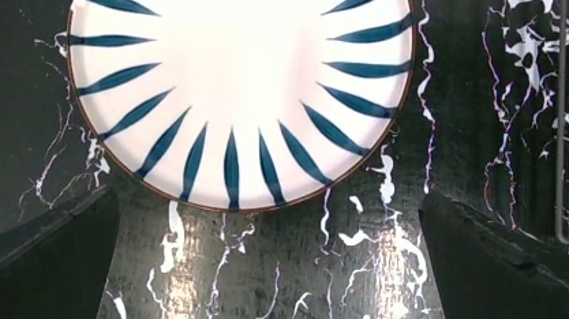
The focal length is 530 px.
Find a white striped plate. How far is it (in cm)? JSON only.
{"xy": [242, 38], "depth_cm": 32.1}
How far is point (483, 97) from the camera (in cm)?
31.9
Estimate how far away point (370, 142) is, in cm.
30.5
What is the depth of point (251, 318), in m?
0.315
